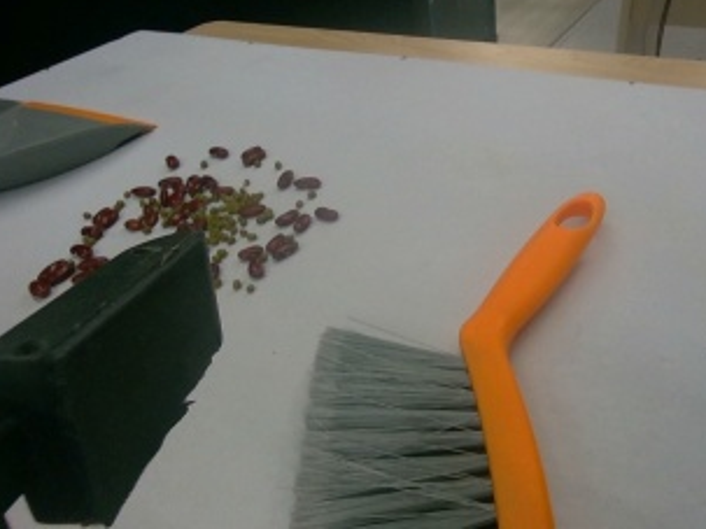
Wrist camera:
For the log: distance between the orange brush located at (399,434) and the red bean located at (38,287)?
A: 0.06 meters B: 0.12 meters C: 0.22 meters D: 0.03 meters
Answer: C
